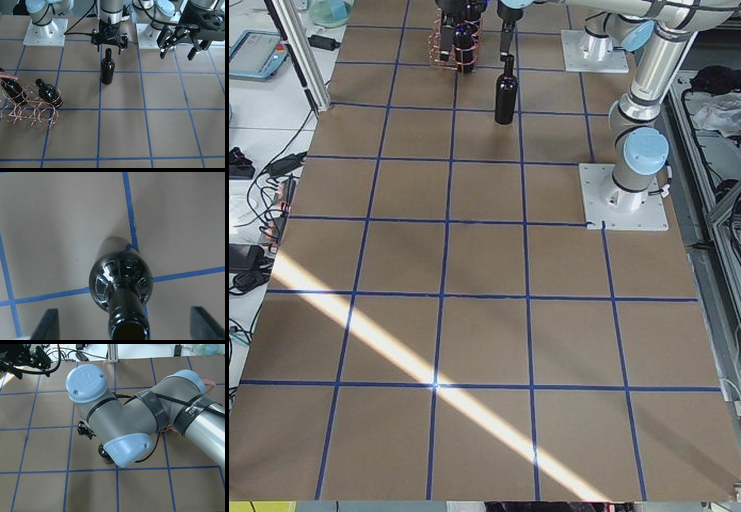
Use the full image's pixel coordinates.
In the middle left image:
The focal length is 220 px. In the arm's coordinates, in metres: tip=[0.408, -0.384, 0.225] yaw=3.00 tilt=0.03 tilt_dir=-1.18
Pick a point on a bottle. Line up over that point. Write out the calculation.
Bottle: pixel (121, 281)
Going straight down, the gripper lands at: (123, 311)
Offset right in the picture ≈ 0.001 m
Offset up in the picture ≈ 0.007 m
Picture right, in the arm's axes = (cos(yaw), sin(yaw)) = (cos(3.00), sin(3.00)) = (-0.990, 0.141)
Picture up, in the arm's axes = (-sin(yaw), cos(yaw)) = (-0.141, -0.990)
Move = offset right × picture right + offset up × picture up = 0.001 × (-0.990, 0.141) + 0.007 × (-0.141, -0.990) = (-0.002, -0.007) m
Goal = tip + move = (0.408, -0.384) + (-0.002, -0.007) = (0.406, -0.391) m
Distance to move = √((-0.002)² + (-0.007)²) = 0.007 m
Already lined up (within 0.02 m)? 0.007 < 0.02, so yes
